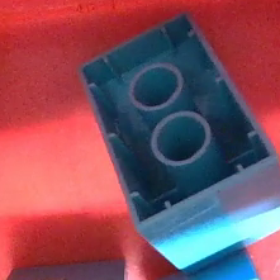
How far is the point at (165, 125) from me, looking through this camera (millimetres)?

108

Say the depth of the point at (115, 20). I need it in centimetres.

12.8

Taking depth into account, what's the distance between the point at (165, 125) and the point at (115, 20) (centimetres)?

3.6

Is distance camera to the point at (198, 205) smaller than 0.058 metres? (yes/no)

No.

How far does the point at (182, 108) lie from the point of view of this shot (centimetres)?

11.3

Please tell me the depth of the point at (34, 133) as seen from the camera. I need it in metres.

0.134

